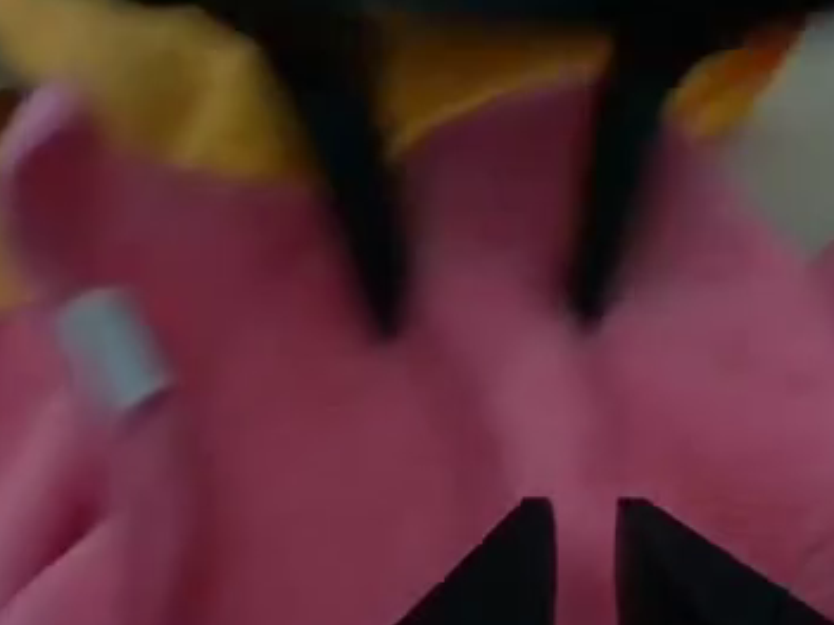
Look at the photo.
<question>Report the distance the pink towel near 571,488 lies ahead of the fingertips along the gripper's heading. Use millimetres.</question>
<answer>The pink towel near 571,488 is 35 mm ahead.</answer>
